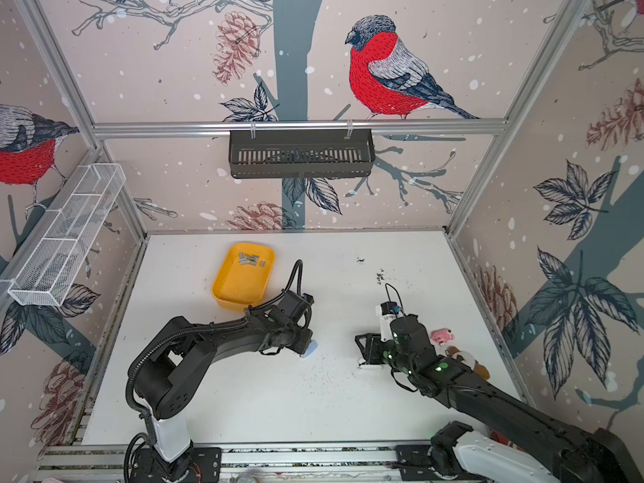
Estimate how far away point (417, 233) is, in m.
1.236
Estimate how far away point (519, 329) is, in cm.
92.8
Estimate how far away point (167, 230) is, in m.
1.273
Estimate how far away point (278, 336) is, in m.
0.689
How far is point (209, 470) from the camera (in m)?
0.738
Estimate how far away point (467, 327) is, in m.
0.979
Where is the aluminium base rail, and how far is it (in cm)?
(387, 476), 73.2 cm
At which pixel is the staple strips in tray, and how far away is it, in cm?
(244, 258), 114.7 cm
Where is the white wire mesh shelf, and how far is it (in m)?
(66, 231), 0.801 m
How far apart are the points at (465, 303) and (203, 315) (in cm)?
83.4
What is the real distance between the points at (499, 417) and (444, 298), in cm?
57.7
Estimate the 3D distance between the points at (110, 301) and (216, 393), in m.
0.519
